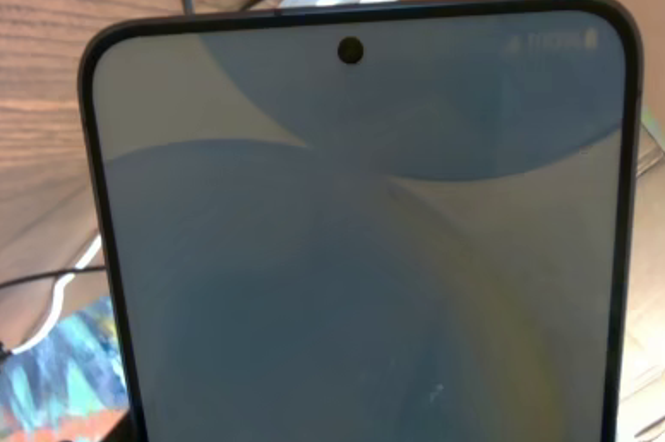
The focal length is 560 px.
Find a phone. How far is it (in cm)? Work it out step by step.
Pixel: (360, 307)
Edges: (112, 294), (626, 294)
Apparent span = 626 - 112 = 514 px
Actual span ~ 7.7 cm
Distance = focal length * actual span / apparent span = 560 * 7.7 / 514 = 8.4 cm
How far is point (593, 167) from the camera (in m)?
0.076
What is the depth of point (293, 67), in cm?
7.4
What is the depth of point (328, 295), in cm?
8.4
